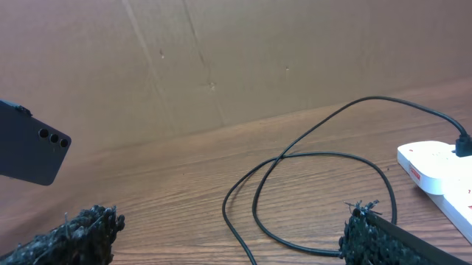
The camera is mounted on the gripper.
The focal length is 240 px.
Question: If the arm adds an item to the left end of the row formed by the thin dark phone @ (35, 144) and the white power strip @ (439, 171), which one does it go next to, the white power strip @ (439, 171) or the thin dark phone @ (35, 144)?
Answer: The thin dark phone.

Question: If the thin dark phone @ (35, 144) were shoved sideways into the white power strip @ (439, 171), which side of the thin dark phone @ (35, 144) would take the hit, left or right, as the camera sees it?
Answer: Right.

